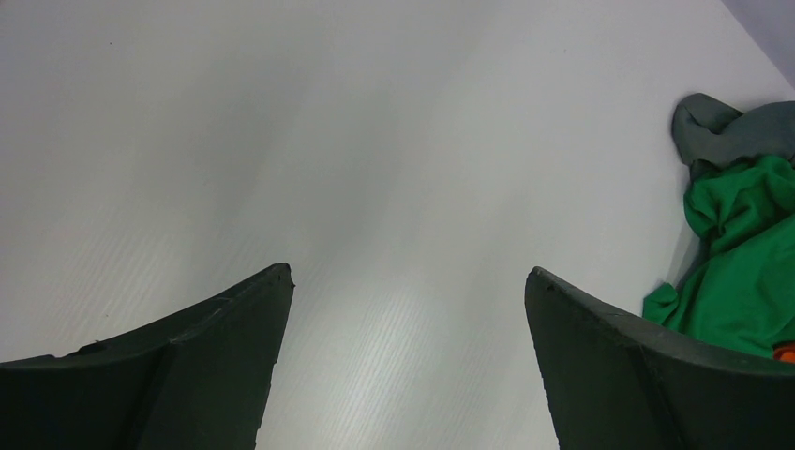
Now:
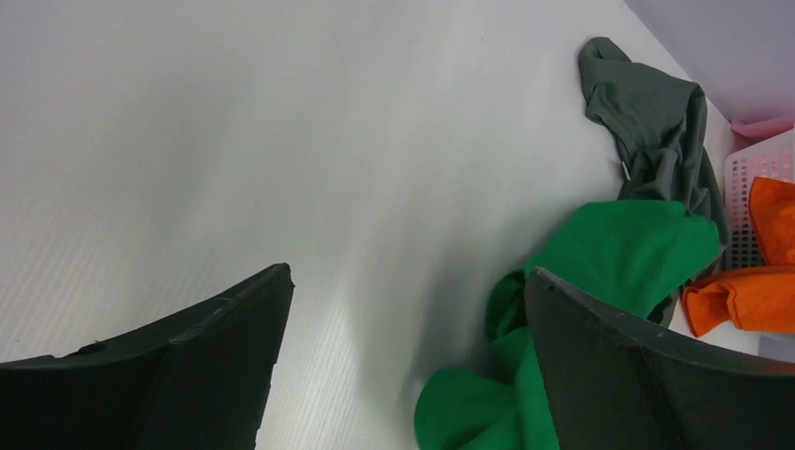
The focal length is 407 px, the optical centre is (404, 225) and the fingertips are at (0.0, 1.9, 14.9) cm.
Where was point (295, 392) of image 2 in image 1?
[342, 394]
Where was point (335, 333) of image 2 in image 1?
[385, 339]
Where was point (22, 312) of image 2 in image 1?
[112, 289]
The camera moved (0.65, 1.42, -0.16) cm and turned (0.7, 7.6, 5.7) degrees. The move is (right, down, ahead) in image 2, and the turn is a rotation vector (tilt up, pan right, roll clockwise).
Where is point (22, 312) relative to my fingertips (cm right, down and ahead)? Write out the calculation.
In image 1: (112, 289)
Lens distortion: small
Corrected for the turn = (112, 289) rotated by (-0.7, -7.6, -5.7) degrees = (30, 337)
Disparity in y = 337 - 312 = 25 px
Pixels from centre = 337 - 225 = 112 px
Depth = (focal length * move down - pixels from centre * move ahead) / disparity = (407 * 1.42 - 112 * (-0.16)) / 25 = (577.94 - (-17.92)) / 25 = 595.86 / 25 = 23.8 cm
Right of the camera ~ -22.7 cm
Down from the camera ~ 5.2 cm
Offset = (right, down, depth) - fingertips = (-22.7, 5.2, 23.8) - (0.0, 1.9, 14.9) = (-22.7, 3.3, 8.9) cm
Between the fingers? no
